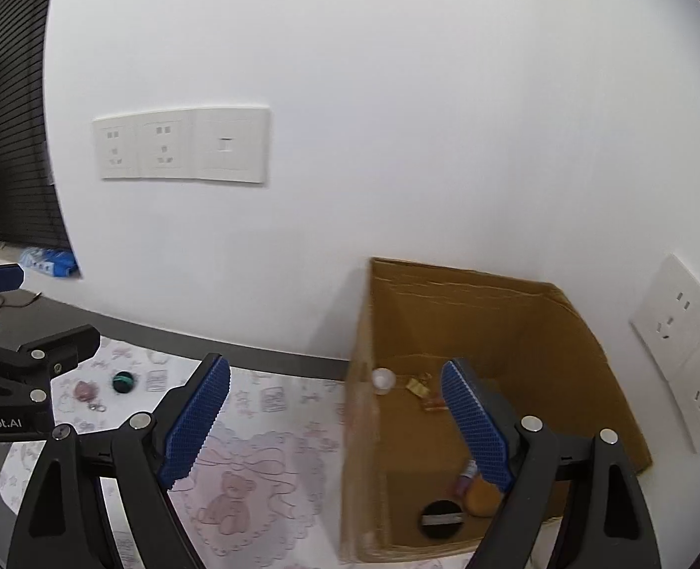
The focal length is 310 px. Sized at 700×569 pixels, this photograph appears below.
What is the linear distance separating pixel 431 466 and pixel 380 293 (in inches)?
9.65

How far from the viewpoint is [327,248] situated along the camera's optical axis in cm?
37.7

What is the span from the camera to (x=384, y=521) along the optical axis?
13.4 centimetres

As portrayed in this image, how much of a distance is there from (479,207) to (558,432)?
30.9cm

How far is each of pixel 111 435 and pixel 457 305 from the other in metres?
0.39

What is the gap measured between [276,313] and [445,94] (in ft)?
1.20

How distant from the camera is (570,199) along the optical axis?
31.7 centimetres

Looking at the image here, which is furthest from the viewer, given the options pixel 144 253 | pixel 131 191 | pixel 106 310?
pixel 106 310

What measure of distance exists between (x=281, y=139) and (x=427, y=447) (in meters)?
0.43

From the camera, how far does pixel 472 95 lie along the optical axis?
0.26 m

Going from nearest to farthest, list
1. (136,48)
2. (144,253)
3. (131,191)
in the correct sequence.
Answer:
1. (136,48)
2. (131,191)
3. (144,253)

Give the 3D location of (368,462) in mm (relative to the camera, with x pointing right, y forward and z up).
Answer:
(14, 184, -121)

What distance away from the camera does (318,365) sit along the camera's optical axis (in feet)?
1.60

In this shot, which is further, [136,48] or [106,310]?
[106,310]

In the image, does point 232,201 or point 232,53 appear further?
point 232,201

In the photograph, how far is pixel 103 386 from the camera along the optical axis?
35.9cm

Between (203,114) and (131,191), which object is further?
(131,191)

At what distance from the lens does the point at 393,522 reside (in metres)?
0.29

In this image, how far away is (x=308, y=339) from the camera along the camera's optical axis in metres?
0.48

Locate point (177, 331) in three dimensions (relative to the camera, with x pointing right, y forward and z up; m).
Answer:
(-0.308, 0.485, -0.087)

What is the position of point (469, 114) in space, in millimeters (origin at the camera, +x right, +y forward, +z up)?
(128, 271, 176)

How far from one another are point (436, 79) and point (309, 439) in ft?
1.51

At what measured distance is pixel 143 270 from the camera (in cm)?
40.4
